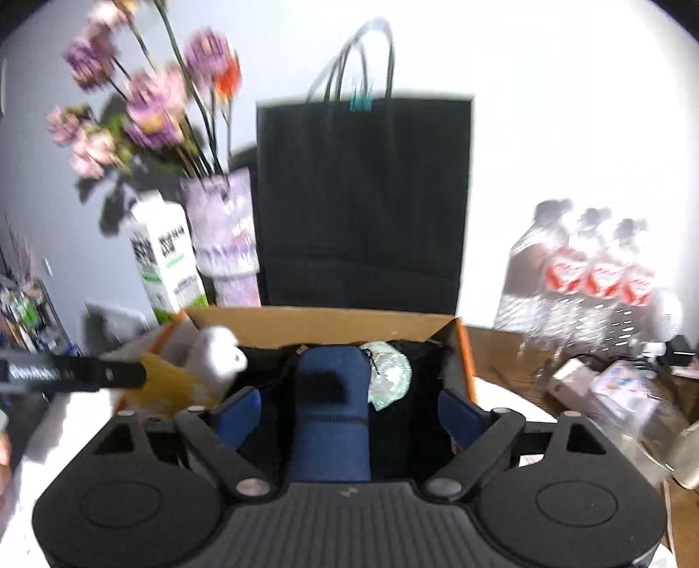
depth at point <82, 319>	100.4 centimeters.
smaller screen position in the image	Can't see any smaller screen.
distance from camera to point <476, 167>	36.2 centimeters.
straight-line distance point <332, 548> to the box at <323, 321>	29.7 centimeters.
